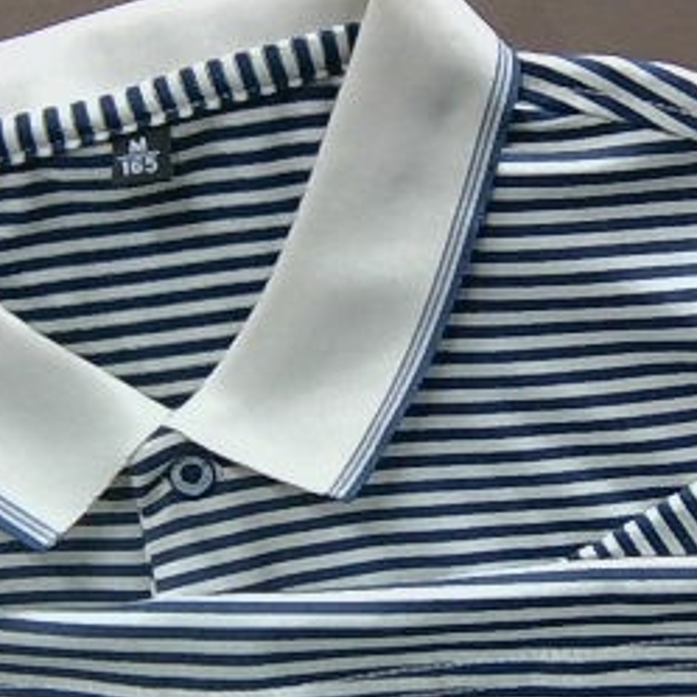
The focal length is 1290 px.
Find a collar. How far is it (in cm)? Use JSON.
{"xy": [18, 426], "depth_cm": 31.0}
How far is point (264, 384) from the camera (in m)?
0.311
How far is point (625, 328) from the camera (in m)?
0.311
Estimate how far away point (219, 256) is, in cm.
31.1
